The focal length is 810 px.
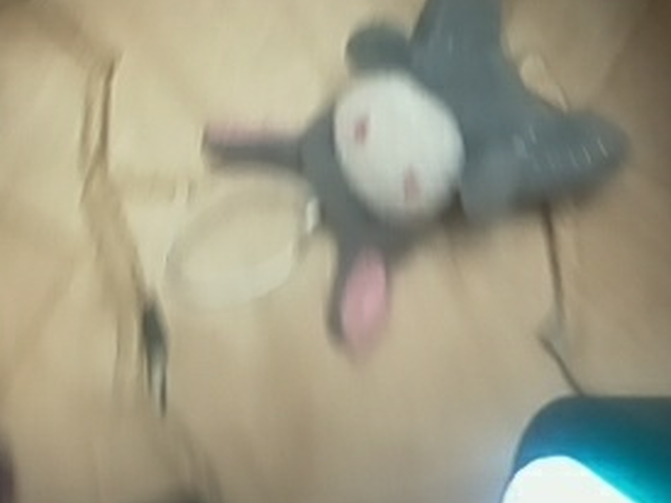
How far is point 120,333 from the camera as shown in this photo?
0.20 m

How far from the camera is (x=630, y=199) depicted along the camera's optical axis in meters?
0.21

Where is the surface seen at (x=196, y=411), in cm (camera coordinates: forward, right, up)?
(19.9, -3.3, -4.0)

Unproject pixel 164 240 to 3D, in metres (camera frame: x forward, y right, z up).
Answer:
(0.201, -0.042, 0.002)

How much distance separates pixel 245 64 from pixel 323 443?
9.7 cm

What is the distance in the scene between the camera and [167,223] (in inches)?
7.92

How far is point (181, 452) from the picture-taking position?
19.8cm

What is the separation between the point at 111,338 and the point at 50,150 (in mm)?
51

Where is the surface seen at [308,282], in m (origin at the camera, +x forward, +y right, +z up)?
(0.204, -0.006, -0.008)

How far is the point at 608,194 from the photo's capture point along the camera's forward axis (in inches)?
8.38

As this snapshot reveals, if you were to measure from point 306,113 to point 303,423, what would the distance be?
0.08 m

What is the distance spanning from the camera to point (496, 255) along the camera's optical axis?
0.21 metres

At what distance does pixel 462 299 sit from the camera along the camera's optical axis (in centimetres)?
20.8

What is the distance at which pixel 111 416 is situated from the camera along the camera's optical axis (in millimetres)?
196

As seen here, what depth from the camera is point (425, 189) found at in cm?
17.7

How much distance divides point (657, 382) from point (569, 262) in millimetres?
35

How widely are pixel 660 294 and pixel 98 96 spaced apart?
148 millimetres

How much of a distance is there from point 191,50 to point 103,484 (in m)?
0.11
